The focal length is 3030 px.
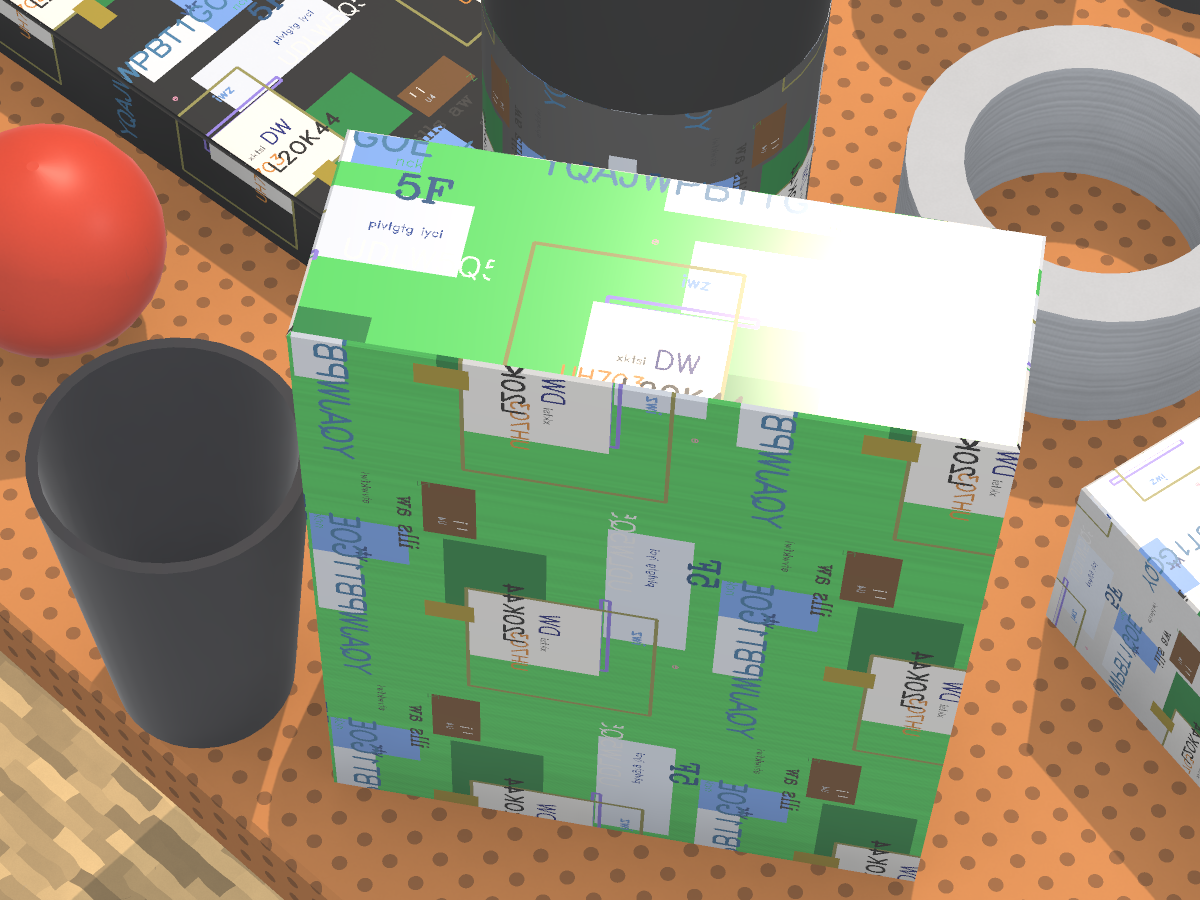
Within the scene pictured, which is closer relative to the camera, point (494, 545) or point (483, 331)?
point (483, 331)

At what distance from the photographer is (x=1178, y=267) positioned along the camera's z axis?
847 millimetres

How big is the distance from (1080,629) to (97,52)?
1.109 ft

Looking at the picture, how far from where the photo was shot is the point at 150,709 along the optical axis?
2.599ft

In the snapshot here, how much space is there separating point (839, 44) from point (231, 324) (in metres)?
0.215

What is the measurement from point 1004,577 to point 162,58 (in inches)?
11.58

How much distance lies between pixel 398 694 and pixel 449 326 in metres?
0.148

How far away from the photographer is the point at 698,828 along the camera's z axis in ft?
2.584

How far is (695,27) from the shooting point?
2.325ft

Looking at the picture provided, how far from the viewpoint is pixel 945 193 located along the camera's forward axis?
86.0 cm

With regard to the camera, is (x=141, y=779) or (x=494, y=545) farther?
(x=141, y=779)

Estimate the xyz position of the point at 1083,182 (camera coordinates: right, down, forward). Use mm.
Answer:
(148, -82, 925)

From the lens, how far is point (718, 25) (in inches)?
27.96

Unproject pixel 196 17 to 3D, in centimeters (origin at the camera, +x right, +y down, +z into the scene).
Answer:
(-12.2, -13.1, 91.5)

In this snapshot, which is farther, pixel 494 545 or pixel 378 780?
pixel 378 780

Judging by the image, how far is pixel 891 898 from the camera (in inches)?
31.05

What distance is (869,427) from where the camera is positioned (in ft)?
2.058
